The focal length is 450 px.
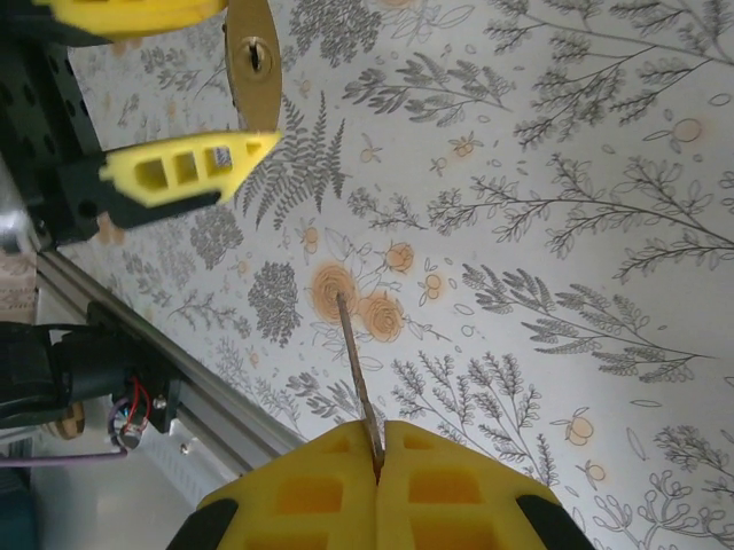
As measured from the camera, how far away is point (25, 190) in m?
0.14

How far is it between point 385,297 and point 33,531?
2.574ft

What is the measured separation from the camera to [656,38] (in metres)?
0.18

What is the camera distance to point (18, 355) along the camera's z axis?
37.8 cm

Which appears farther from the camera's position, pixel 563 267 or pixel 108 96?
pixel 108 96

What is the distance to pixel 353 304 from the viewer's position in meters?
0.28

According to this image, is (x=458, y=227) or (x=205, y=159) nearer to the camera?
(x=205, y=159)

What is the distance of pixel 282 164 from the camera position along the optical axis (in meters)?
0.32

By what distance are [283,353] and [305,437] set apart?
0.06m

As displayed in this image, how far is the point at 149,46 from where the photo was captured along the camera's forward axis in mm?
422

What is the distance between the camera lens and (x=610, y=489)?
197mm

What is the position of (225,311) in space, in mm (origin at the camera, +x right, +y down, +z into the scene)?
(-120, 30, 369)

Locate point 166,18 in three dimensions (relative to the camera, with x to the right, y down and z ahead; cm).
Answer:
(-6.7, -8.4, 14.5)

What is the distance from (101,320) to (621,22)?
0.55m

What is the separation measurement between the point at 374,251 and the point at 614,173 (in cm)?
13.3

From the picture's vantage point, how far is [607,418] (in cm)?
19.6

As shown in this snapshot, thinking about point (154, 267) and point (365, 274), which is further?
point (154, 267)
